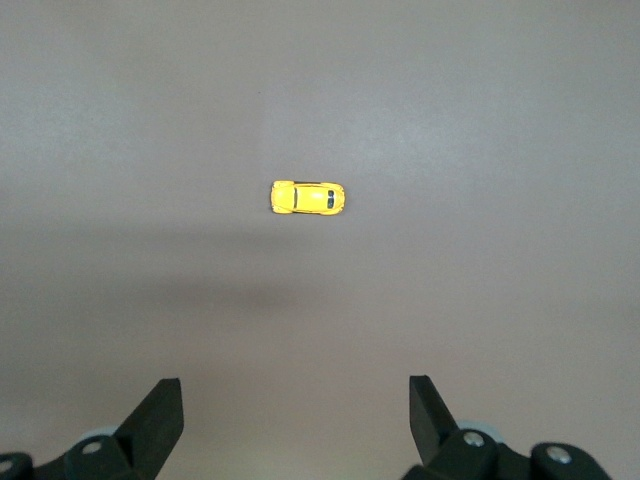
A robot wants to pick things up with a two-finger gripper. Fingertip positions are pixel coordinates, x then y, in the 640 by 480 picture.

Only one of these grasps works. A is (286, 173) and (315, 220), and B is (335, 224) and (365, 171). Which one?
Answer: A

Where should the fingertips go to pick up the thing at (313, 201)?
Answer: [[308, 175], [308, 218]]

